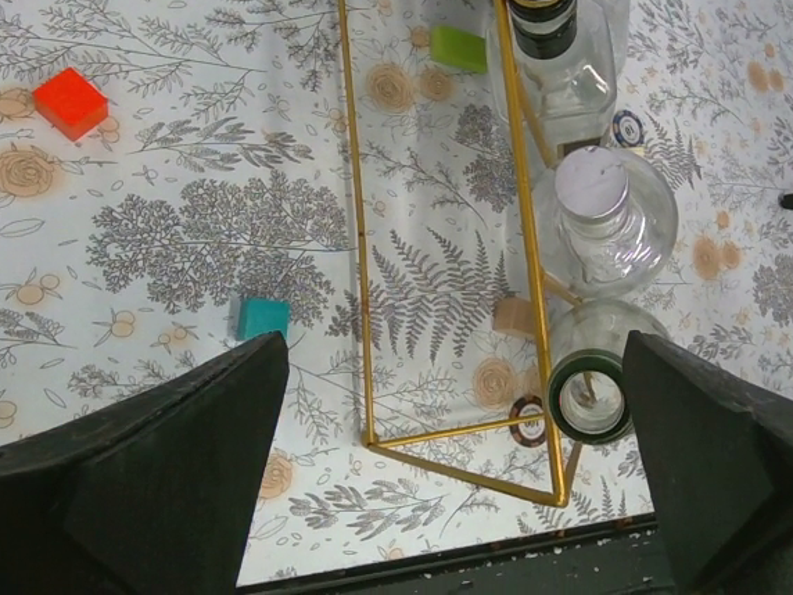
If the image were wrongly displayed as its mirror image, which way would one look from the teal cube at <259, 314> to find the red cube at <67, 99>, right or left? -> Right
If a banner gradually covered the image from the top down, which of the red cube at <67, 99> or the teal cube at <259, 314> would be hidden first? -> The red cube
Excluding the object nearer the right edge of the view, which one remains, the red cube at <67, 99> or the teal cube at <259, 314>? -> The red cube
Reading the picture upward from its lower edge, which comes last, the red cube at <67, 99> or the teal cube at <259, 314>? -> The red cube
